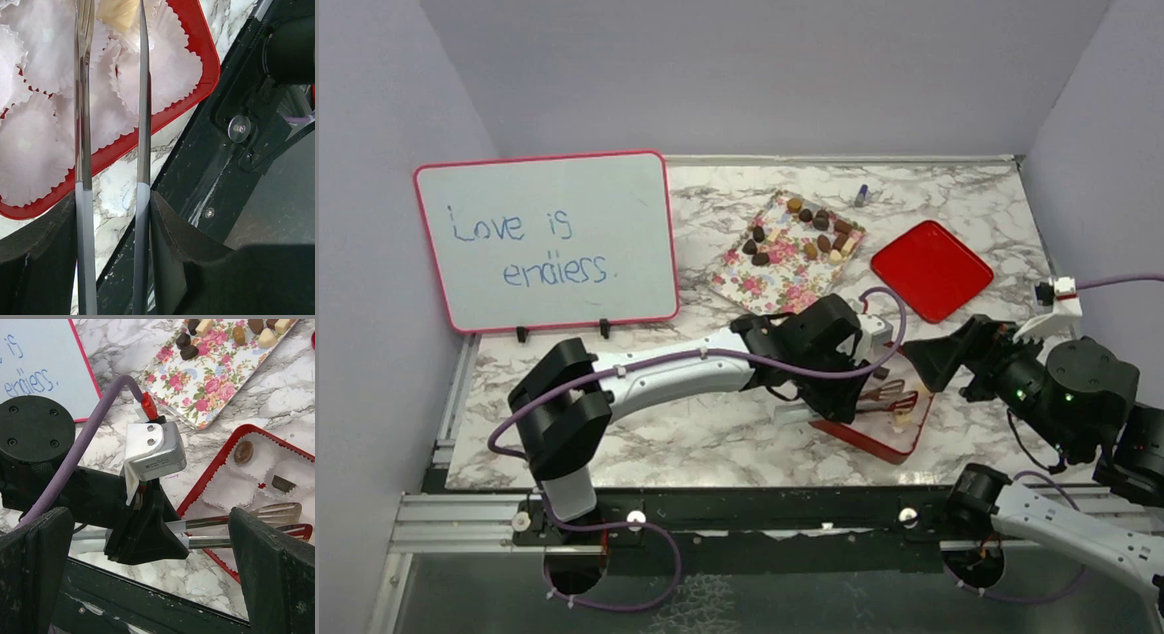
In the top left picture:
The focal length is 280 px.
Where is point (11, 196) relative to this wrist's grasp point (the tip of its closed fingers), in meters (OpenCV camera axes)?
(-0.079, 0.006, 0.040)

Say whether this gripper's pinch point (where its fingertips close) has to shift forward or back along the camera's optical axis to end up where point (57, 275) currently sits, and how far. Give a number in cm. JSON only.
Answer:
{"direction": "back", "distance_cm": 6.1}

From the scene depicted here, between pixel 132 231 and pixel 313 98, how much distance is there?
265mm

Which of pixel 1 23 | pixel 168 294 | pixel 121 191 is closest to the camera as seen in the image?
pixel 168 294

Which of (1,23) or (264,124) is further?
(264,124)

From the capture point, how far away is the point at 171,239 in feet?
0.275

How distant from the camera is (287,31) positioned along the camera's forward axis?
27.4 cm

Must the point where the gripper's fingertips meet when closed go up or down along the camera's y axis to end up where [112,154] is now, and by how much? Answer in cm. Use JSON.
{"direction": "up", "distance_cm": 2.3}

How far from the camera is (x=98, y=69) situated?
0.210 metres

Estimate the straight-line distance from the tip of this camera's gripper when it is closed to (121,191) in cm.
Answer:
11.9

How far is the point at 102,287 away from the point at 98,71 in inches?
8.15

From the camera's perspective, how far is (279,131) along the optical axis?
1.131 feet

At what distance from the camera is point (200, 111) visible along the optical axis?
0.948 feet

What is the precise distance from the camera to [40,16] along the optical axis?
0.627 ft

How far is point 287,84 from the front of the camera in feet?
1.008

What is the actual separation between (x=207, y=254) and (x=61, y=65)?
0.598ft

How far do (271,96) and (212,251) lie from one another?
28.1 centimetres

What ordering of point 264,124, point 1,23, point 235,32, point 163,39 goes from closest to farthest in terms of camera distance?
point 1,23, point 163,39, point 235,32, point 264,124

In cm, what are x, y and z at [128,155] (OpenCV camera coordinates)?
(-2.7, -0.1, 26.0)

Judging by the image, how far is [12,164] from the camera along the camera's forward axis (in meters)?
0.199

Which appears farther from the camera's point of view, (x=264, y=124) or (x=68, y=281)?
(x=264, y=124)

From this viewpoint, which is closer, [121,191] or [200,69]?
[200,69]

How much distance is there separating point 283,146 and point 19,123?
0.290m

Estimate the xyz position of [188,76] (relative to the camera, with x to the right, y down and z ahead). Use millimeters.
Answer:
(24, -65, 234)

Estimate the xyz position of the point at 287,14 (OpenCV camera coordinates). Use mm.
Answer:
(132, -146, 306)

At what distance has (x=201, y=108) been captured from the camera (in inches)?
11.37

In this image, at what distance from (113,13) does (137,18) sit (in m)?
0.019
